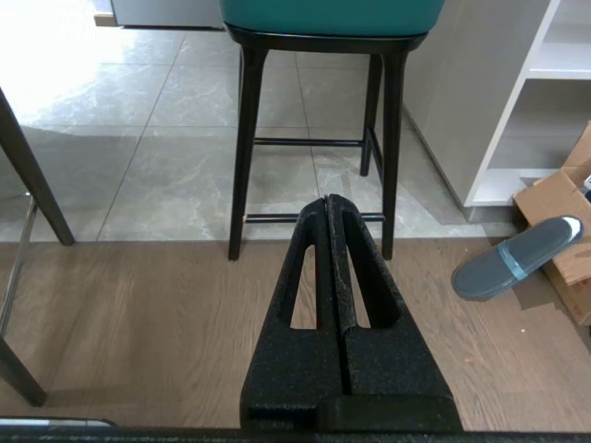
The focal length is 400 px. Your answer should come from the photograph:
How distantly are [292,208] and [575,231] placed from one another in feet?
2.305

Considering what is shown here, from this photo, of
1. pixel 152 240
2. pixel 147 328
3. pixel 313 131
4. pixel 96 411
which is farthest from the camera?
pixel 313 131

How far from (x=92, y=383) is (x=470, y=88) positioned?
1105mm

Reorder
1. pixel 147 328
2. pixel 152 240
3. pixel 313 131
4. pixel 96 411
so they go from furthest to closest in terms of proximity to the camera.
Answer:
pixel 313 131 > pixel 152 240 > pixel 147 328 > pixel 96 411

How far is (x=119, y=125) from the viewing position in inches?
58.71

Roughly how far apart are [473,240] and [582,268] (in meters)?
0.316

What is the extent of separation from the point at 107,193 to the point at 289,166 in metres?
0.575

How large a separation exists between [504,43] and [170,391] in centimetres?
101.2

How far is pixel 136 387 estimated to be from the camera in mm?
774

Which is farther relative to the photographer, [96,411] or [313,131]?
[313,131]

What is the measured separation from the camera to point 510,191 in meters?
1.091

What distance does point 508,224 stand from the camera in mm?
1179

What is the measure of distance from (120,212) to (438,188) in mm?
977

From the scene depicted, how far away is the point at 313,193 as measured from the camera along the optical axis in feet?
4.105

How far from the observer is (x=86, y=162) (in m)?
1.306

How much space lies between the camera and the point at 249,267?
3.313 ft

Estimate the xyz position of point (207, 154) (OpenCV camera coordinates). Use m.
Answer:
(-0.308, -0.233, 1.379)

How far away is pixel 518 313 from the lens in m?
0.943

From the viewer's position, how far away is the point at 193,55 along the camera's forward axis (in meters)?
2.025

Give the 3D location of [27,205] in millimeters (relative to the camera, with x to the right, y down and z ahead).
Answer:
(-776, -47, 1140)

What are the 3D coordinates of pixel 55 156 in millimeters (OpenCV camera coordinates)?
(-808, -218, 1327)

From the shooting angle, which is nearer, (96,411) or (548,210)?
(96,411)

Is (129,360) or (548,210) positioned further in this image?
(548,210)
